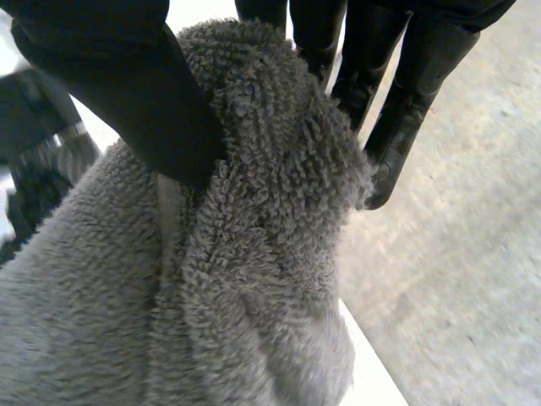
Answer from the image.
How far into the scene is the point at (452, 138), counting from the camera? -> 67.5 centimeters.
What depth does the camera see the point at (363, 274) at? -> 73.3 centimeters.
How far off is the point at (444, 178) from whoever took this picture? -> 66.9 centimeters.
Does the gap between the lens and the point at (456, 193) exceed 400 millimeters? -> Yep.
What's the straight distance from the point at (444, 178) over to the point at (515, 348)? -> 32.0 centimeters.
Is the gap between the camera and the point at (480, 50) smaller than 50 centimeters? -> Nope.
